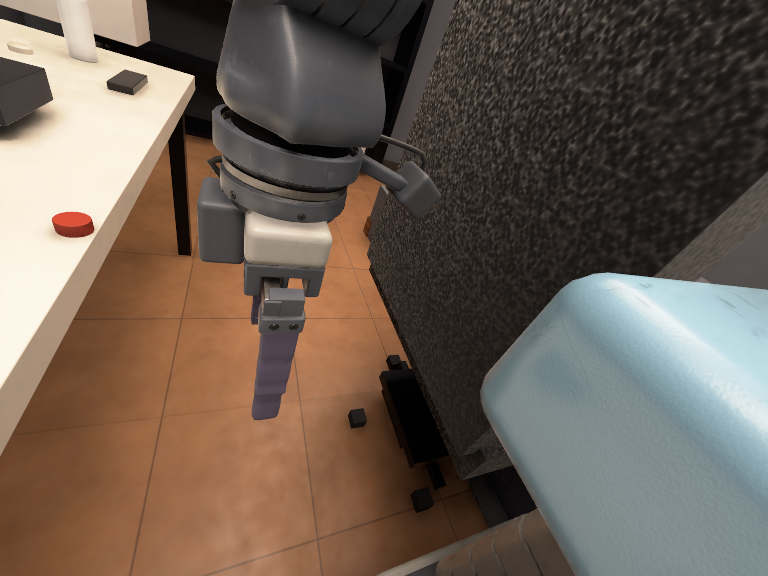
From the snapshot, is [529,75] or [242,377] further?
[242,377]

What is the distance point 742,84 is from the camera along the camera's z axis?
238mm

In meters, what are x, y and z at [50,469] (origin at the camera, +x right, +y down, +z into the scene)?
(-0.812, 0.442, 0.745)

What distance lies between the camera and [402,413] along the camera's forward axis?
1038mm

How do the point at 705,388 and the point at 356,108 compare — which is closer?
the point at 705,388

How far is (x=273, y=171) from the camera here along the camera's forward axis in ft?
0.414

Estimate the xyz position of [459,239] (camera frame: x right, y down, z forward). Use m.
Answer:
(0.132, -0.085, 0.533)

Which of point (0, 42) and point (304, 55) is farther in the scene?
point (0, 42)

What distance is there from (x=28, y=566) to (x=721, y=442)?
1115 millimetres

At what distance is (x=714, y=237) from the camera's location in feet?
0.885

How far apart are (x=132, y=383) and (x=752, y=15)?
1378mm

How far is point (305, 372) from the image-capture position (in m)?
1.175

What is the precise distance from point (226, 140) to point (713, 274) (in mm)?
3779

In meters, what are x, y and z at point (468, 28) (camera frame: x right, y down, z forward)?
(0.148, -0.453, 0.534)

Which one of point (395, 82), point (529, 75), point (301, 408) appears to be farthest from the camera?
point (395, 82)

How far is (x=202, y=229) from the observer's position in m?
0.151

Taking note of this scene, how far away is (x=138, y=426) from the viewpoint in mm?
869

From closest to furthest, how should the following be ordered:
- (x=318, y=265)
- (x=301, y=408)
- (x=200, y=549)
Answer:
(x=318, y=265) < (x=200, y=549) < (x=301, y=408)

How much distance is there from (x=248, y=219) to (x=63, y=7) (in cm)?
116.1

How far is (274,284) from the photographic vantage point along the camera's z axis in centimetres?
15.4

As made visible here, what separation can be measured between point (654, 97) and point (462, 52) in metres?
0.371

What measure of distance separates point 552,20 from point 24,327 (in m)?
0.660

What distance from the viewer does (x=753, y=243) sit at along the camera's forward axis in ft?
7.877
